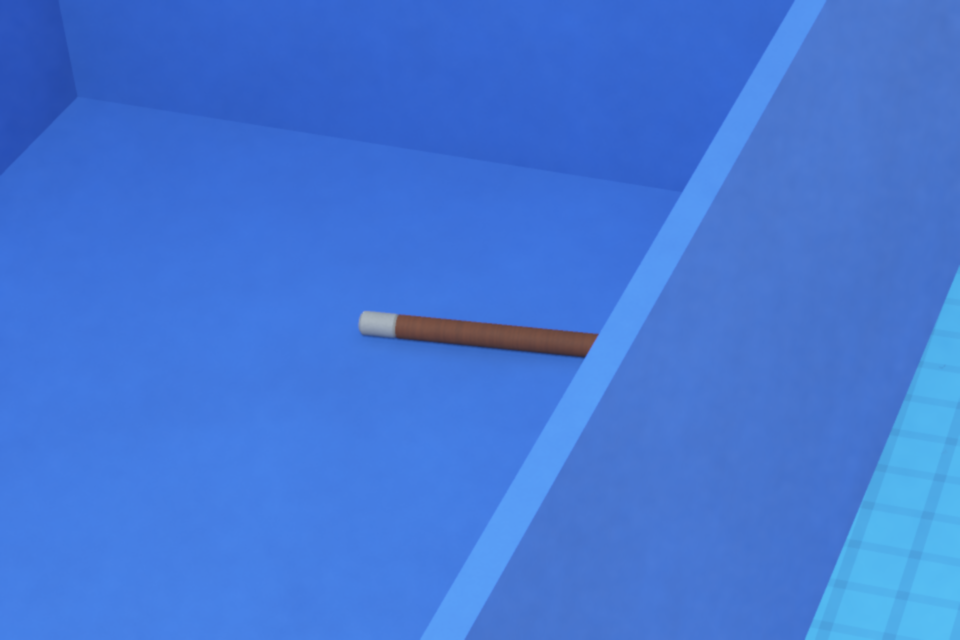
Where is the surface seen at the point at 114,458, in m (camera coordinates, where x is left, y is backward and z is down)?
(0.129, -0.860, 0.049)

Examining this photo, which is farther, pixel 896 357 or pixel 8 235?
pixel 8 235

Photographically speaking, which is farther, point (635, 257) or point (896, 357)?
point (635, 257)

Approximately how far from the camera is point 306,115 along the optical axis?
102.1 centimetres

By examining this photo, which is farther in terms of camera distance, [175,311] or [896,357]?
[175,311]

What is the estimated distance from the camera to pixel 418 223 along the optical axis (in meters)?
0.965

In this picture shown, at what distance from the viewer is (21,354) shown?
2.998 feet

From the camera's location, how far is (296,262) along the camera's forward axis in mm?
949

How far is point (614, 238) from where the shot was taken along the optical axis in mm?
947

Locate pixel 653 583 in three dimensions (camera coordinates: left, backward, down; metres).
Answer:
(-0.042, -0.583, 0.063)

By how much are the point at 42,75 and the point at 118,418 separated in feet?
0.710

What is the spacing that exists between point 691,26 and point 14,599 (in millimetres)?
332

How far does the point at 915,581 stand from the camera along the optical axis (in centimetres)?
78.4

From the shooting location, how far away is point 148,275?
95.0cm

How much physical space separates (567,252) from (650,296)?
1.301 ft

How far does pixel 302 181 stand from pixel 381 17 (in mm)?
75

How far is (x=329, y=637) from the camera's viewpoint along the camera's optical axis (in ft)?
2.554

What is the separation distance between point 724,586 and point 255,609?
197mm

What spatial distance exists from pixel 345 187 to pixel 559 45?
4.26 inches

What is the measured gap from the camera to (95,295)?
94.1cm

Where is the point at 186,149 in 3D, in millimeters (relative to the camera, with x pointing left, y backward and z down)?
(123, -1023, -72)
